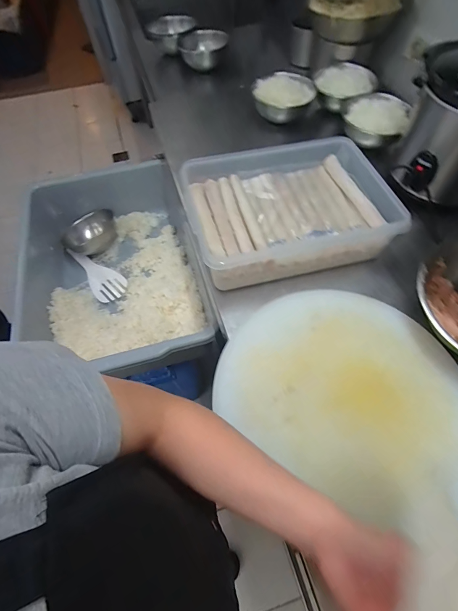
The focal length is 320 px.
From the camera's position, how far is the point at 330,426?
422 mm

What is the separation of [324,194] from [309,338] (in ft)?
1.060

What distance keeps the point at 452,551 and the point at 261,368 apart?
0.277 m

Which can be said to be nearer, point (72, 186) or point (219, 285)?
point (219, 285)

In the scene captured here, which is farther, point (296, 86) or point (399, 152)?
point (296, 86)

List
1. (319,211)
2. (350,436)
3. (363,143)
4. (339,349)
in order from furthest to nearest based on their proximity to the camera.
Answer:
(363,143) → (319,211) → (339,349) → (350,436)

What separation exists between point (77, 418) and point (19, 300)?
828mm

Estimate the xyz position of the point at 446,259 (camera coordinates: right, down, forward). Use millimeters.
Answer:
(362, -77, 524)

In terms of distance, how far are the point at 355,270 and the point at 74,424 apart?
0.549 meters

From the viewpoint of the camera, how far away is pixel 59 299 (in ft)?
2.602

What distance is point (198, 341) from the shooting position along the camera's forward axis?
24.78 inches

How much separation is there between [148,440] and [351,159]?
0.641m

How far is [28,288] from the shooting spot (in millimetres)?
878

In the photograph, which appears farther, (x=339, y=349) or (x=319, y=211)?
(x=319, y=211)

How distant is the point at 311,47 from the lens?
0.966 m

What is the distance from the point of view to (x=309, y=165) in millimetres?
680

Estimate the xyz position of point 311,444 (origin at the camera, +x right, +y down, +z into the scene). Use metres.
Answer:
(0.107, 0.181, 0.411)

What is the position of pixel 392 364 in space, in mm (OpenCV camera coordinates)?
(252, 91, 487)

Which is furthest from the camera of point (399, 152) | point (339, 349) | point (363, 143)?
point (363, 143)

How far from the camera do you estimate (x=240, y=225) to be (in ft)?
1.891

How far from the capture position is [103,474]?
7.44 inches

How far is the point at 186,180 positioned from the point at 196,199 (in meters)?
0.045

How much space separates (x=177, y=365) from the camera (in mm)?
766
